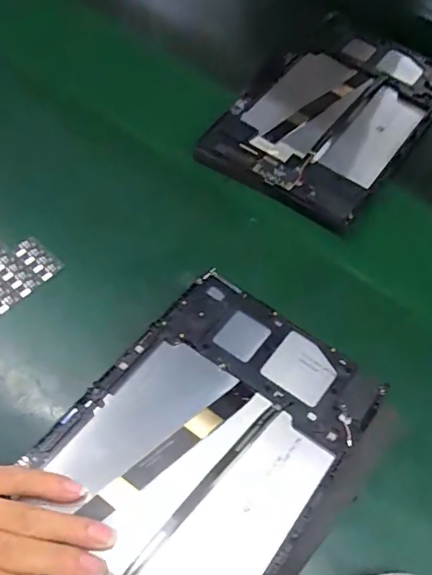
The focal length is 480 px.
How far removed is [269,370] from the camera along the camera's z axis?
0.303 metres

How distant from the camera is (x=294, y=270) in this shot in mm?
377

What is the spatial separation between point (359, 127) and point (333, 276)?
0.166 metres

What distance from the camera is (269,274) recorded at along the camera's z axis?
36.9 centimetres

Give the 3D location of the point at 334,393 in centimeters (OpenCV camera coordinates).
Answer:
(7.6, 6.9, 29.5)

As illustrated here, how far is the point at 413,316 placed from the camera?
1.209 feet

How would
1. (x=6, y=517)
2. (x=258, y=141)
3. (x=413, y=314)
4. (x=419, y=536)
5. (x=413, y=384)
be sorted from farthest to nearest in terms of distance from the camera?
(x=258, y=141) → (x=413, y=314) → (x=413, y=384) → (x=419, y=536) → (x=6, y=517)

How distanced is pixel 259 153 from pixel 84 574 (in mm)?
349

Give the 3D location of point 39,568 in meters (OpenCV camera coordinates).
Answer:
(-0.086, 0.136, 0.210)

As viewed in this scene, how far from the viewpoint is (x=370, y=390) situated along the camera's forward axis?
0.299 meters

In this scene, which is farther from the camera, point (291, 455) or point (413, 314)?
point (413, 314)

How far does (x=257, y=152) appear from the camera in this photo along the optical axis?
439mm

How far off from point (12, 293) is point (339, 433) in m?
0.252

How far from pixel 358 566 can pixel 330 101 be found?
401 millimetres

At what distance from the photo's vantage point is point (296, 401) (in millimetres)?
290

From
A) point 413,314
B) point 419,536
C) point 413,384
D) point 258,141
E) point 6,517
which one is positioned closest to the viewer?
point 6,517

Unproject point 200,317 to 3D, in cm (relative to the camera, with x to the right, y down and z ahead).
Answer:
(-0.9, 2.3, 32.2)

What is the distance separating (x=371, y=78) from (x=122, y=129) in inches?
9.64

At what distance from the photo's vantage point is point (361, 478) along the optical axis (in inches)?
10.52

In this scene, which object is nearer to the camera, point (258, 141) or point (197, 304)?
point (197, 304)

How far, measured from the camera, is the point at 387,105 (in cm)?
48.8

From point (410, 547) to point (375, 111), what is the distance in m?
0.386
